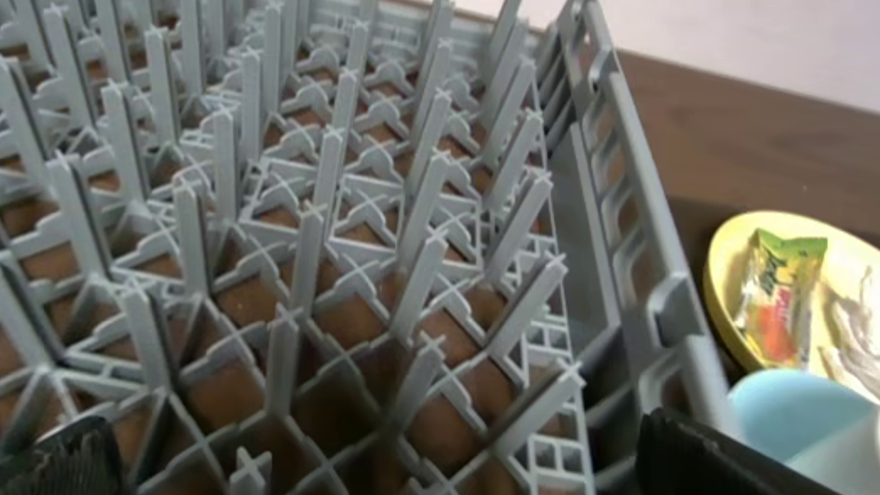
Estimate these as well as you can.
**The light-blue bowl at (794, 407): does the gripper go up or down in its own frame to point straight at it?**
down

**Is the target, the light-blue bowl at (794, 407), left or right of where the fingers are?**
right

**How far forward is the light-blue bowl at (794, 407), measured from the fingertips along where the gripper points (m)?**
0.141 metres

